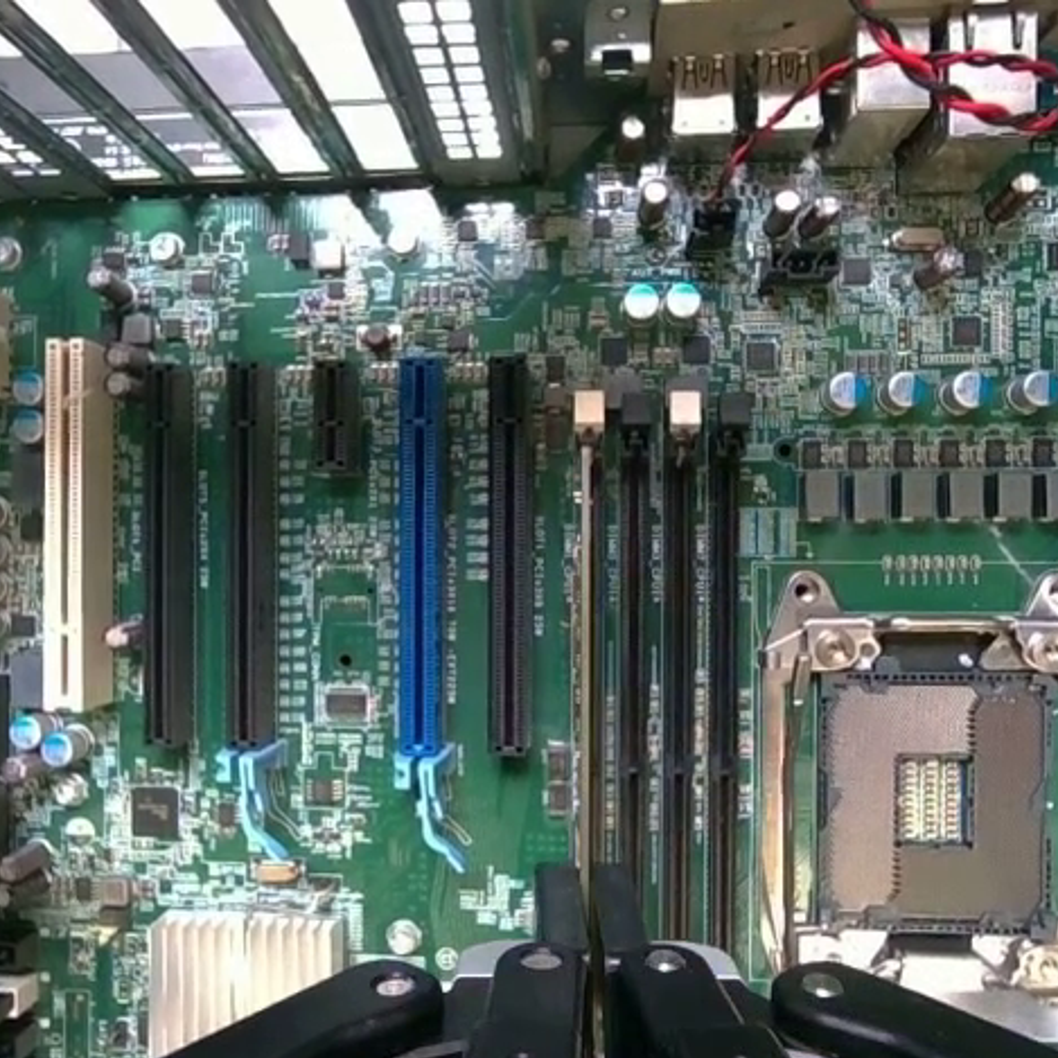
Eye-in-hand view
Does the bare CPU socket measure less than 90 mm from side to side? Write 1 for yes and 0 for no. Answer: 1
Give me the range from the camera to the bare CPU socket. (in mm) Answer: around 200 mm
Find the real distance, not the image one, between the bare CPU socket at column 932, row 779 and the ram at column 580, row 677. (in mm) Answer: around 83 mm
